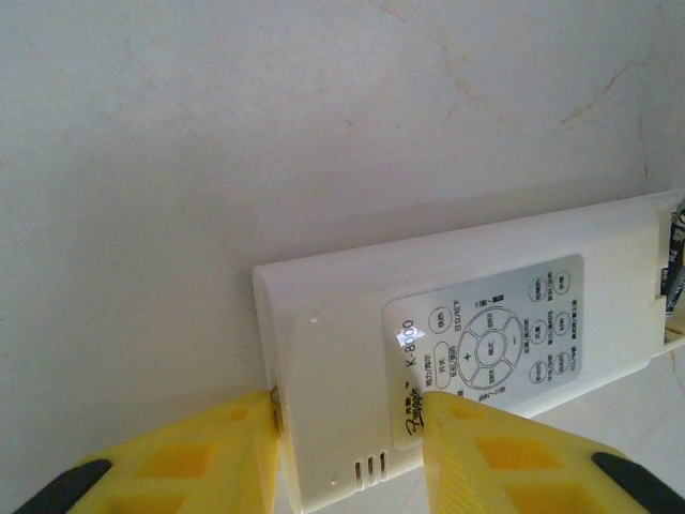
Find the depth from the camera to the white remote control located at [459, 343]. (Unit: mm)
The camera is 95 millimeters from the white remote control located at [459, 343].
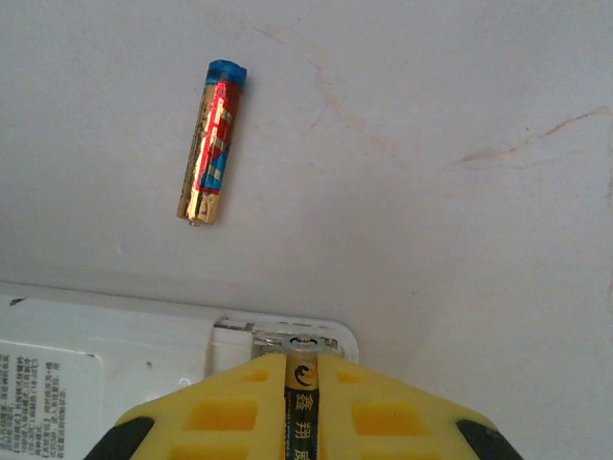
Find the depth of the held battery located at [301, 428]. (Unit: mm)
The camera is 88 millimeters from the held battery located at [301, 428].
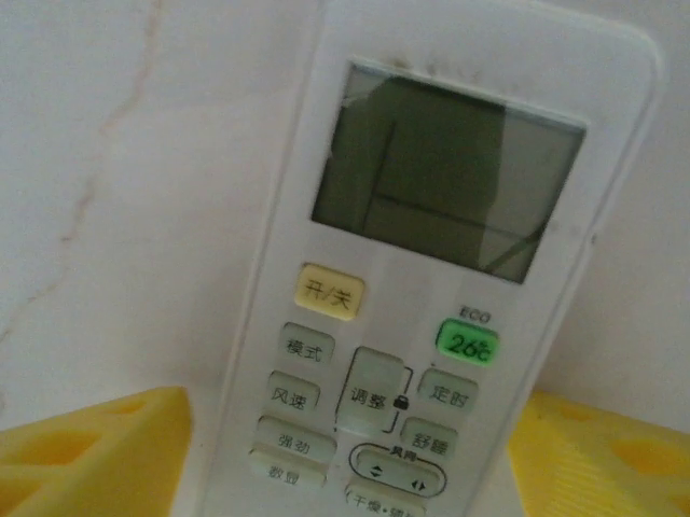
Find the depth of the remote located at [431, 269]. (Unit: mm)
The camera is 76 millimeters from the remote located at [431, 269].
